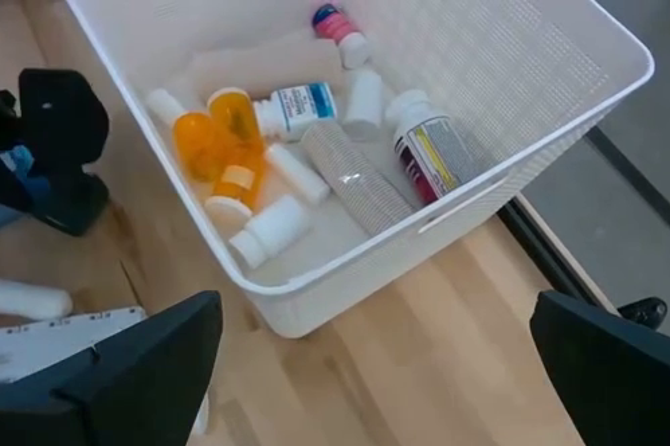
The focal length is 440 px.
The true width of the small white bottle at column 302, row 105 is 2 inches.
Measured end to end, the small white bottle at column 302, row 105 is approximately 3 inches.
